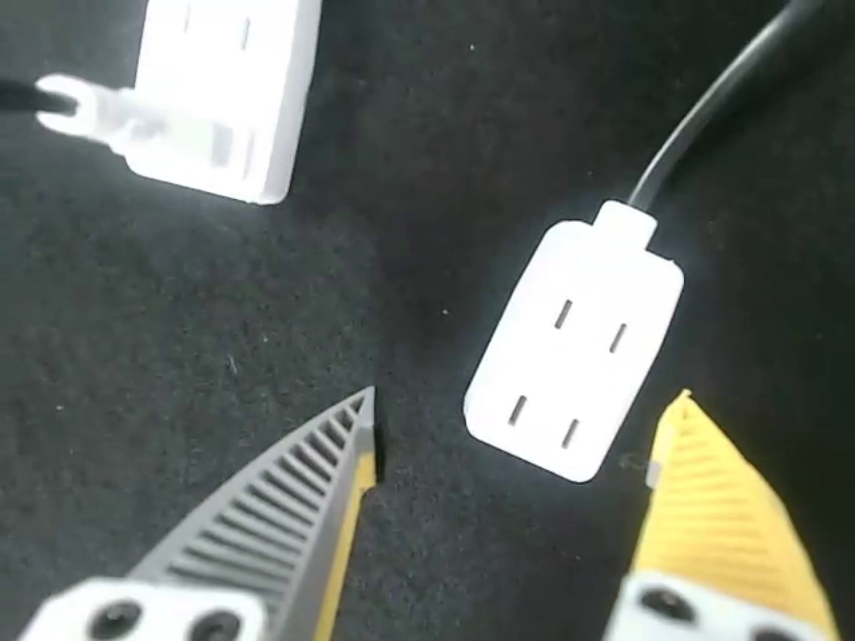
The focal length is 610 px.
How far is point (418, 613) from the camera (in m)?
0.153
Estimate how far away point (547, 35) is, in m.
0.135
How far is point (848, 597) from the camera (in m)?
0.146
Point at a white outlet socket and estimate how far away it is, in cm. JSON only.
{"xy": [575, 350], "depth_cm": 12.1}
